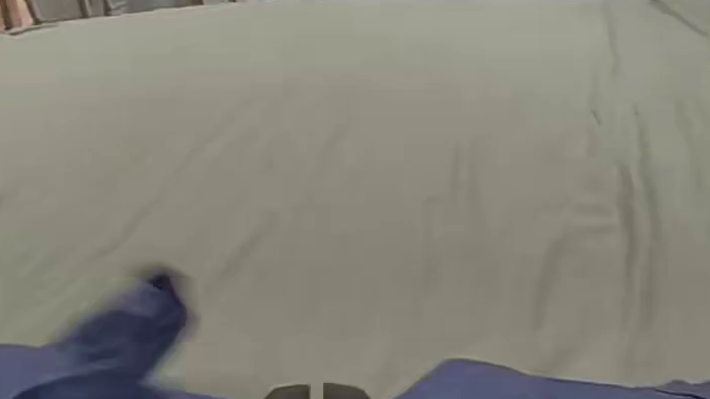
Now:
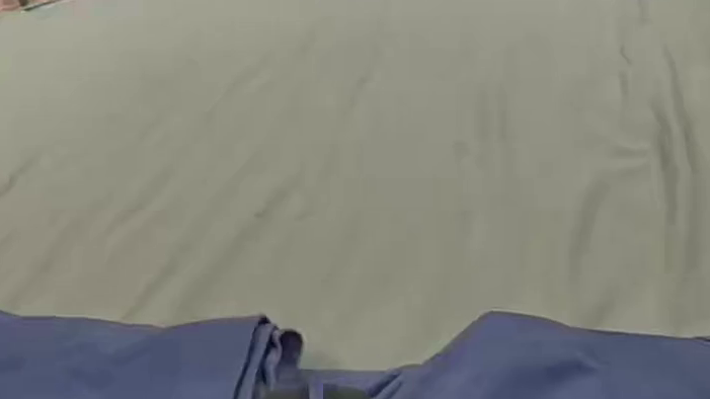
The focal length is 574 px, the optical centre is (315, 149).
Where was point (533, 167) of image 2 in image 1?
[499, 221]
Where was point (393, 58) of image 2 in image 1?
[370, 107]
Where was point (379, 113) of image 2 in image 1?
[353, 162]
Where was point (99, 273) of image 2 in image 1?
[77, 305]
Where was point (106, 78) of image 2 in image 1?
[89, 111]
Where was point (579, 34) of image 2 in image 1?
[552, 91]
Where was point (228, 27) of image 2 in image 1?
[210, 68]
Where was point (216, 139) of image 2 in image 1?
[194, 179]
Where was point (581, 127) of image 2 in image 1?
[548, 183]
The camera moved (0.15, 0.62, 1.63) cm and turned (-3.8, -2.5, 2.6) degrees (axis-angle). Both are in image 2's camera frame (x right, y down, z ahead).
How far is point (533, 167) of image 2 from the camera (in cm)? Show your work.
Same point in image 1: (499, 221)
Lens distortion: too large to triangulate
Depth by eye ≈ 38.9 cm
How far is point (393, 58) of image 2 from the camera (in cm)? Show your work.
Same point in image 1: (370, 107)
Lens distortion: small
Corrected for the turn = (370, 107) rotated by (3.8, 2.5, -2.6) degrees = (393, 65)
Disparity in y = 65 - 58 = 7 px, too small to triangulate
Depth by eye ≈ 58.5 cm
